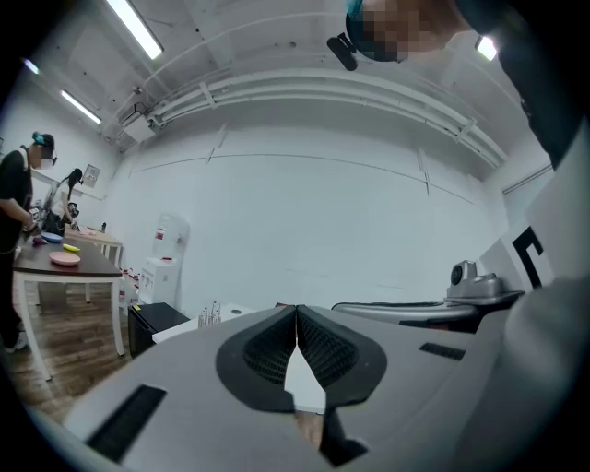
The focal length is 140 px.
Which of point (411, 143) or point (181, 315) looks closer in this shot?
point (181, 315)

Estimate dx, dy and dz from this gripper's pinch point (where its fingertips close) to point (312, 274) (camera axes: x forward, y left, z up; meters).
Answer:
(0.954, -0.123, -0.240)

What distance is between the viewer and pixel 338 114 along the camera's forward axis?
1.344 m

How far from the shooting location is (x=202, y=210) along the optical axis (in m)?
1.289

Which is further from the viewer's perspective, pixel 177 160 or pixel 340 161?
pixel 177 160

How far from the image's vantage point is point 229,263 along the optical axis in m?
1.153

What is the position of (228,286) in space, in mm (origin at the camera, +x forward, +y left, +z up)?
(1117, 589, -435)

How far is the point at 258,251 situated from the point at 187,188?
1233 mm

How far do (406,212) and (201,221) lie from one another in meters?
1.976

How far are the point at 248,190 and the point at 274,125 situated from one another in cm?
92.1

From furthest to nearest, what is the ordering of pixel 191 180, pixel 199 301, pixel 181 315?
pixel 191 180 → pixel 199 301 → pixel 181 315

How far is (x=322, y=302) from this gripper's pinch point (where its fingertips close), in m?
1.035

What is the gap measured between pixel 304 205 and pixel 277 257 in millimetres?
500

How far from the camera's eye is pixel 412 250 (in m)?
0.997

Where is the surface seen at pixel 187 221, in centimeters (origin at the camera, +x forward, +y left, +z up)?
(129.0, 117.0, 16.5)

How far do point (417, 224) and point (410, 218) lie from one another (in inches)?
3.44

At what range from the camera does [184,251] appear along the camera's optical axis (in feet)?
4.039

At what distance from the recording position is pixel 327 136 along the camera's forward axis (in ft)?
4.228

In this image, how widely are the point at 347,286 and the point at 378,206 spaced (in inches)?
28.64

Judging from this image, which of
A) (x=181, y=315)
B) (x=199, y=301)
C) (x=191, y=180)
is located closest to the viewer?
(x=181, y=315)

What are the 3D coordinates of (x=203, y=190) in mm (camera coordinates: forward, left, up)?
(1337, 1018, 516)

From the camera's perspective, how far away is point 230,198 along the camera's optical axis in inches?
50.01

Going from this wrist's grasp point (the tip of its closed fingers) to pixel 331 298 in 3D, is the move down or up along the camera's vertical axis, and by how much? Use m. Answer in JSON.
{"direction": "down", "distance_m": 0.425}

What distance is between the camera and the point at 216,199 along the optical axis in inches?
50.79

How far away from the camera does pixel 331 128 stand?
1.308 m

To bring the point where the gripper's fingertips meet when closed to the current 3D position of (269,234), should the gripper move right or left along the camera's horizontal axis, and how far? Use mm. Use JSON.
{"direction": "left", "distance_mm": 224}

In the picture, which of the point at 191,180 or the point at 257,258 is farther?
the point at 191,180
